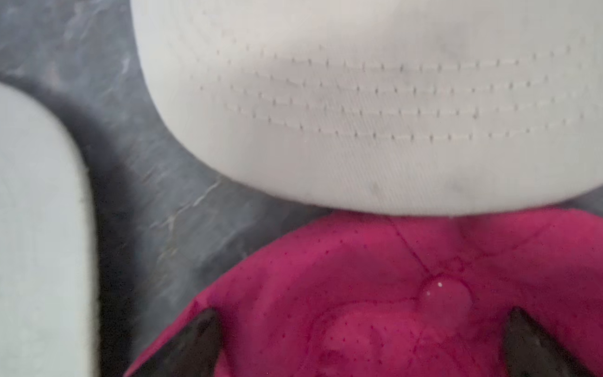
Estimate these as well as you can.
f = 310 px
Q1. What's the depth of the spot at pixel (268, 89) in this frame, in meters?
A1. around 0.092 m

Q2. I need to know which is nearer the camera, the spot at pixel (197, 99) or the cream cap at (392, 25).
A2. the cream cap at (392, 25)

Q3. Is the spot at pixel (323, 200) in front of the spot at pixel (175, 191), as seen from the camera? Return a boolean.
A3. true

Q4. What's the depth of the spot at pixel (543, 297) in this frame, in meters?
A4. around 0.079 m

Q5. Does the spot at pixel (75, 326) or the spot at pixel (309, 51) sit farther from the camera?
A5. the spot at pixel (75, 326)

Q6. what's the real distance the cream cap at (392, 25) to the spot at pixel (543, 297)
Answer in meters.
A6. around 0.082 m

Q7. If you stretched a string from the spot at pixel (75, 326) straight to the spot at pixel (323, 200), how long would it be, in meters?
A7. around 0.096 m

